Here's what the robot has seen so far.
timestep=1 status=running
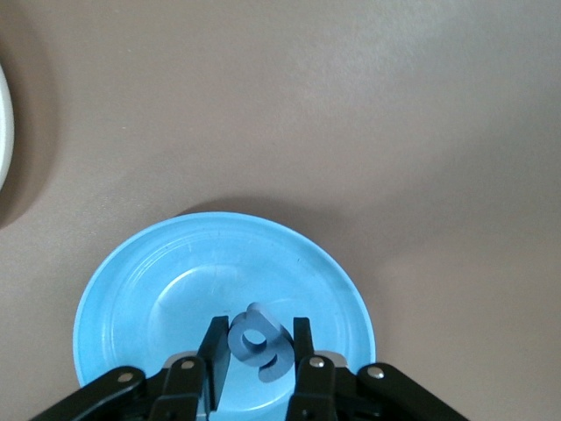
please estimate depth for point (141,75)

Roughly 0.215 meters.

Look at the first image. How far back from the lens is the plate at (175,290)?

Roughly 0.229 meters.

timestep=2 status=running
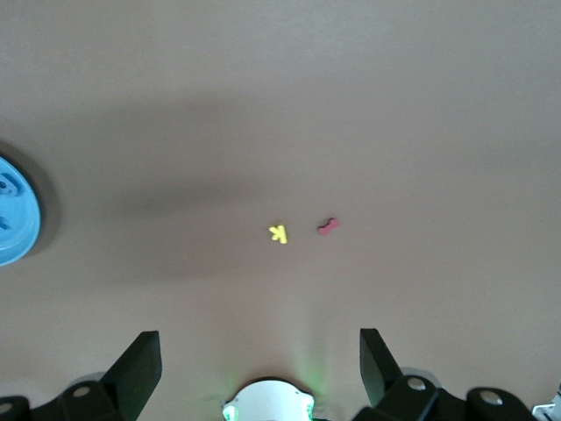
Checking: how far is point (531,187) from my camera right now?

Roughly 0.565 meters.

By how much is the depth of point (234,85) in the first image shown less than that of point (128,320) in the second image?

0.389 meters.

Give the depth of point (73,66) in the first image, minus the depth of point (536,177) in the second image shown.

-0.343 meters.

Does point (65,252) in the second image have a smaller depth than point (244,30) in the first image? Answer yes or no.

No.

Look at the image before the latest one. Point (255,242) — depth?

Roughly 0.216 meters.

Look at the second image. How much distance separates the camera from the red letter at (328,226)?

Roughly 0.558 meters.

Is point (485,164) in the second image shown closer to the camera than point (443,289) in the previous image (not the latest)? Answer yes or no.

No.

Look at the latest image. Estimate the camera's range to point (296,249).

Roughly 0.573 meters.

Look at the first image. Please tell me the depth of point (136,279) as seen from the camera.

Roughly 0.223 meters.

